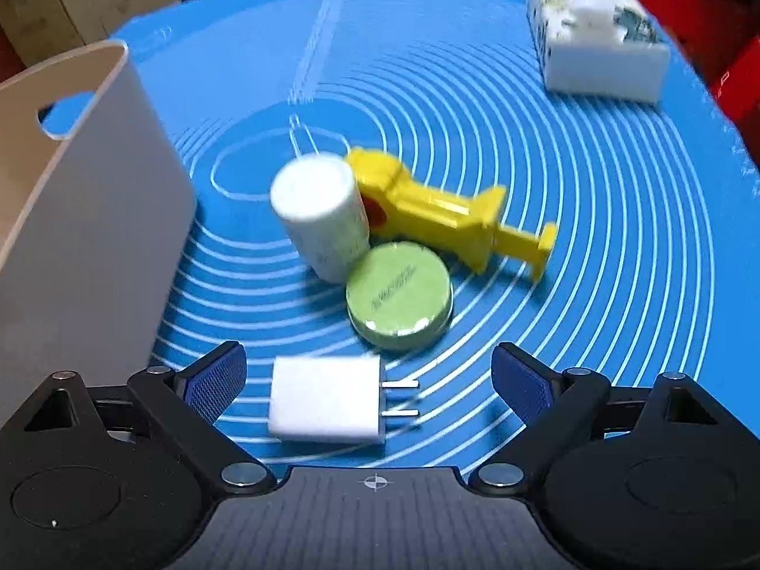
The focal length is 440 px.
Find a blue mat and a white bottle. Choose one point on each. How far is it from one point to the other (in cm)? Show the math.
Blue mat: pixel (641, 247), depth ≈ 20.5 cm
White bottle: pixel (322, 214), depth ≈ 17.2 cm
Gap in the image plane ≈ 16.5 cm
Depth gap = 20.5 − 17.2 = 3.3 cm
Straight-line distance = √(gap in the image plane² + depth gap²) = √(16.5² + 3.3²) = 16.8 cm
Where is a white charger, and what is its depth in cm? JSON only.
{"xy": [327, 402], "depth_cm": 16.4}
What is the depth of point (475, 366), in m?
0.187
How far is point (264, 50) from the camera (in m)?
0.366
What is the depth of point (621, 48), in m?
0.232
